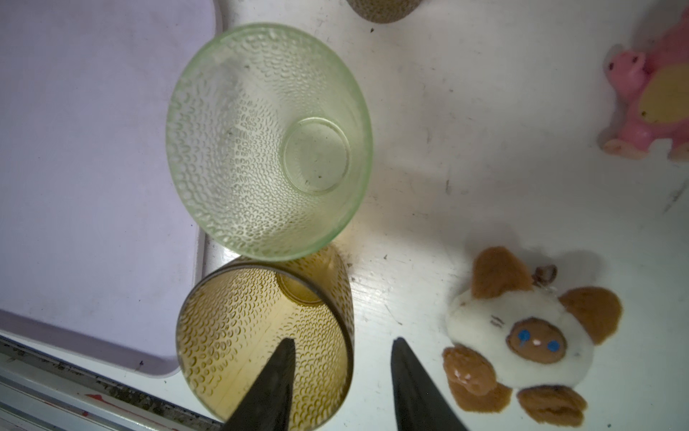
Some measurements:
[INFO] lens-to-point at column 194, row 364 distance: 10 cm.
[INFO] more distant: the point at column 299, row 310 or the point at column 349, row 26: The point at column 299, row 310.
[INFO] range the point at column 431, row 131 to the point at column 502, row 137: 4 cm.
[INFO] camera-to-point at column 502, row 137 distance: 14 cm.
